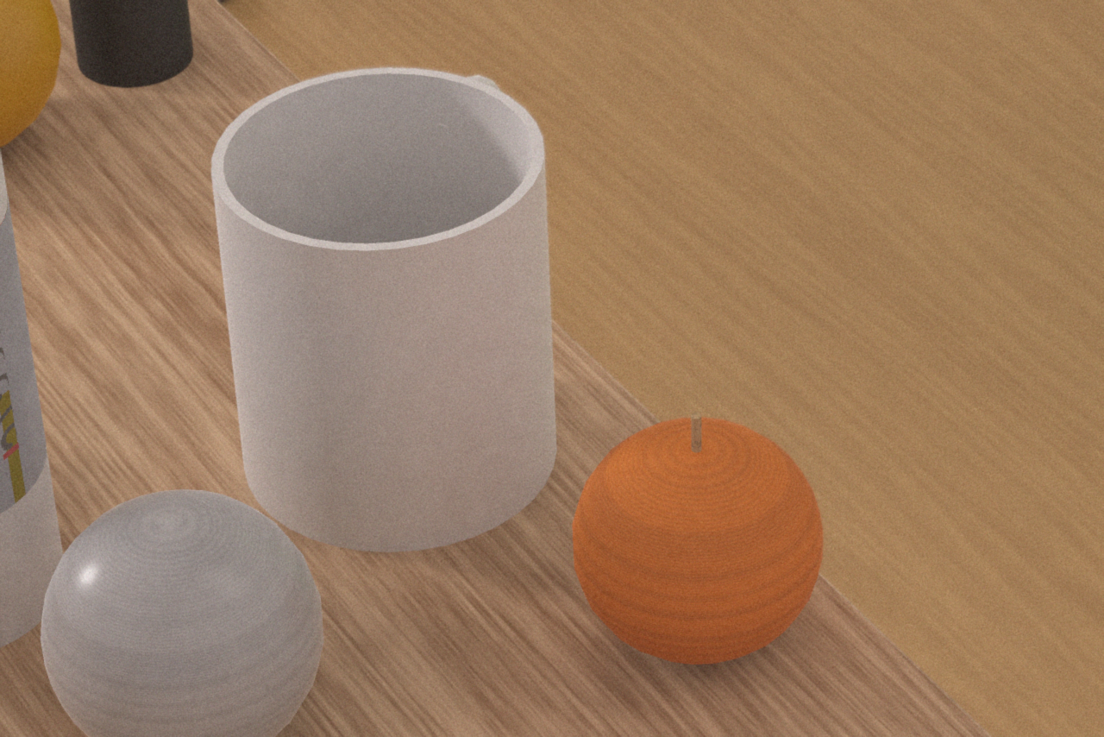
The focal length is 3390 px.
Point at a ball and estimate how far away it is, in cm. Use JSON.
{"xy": [182, 621], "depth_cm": 76.9}
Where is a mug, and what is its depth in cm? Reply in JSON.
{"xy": [395, 335], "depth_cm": 83.4}
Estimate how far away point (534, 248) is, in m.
0.849
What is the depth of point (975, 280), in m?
2.108
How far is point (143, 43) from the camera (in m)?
1.053
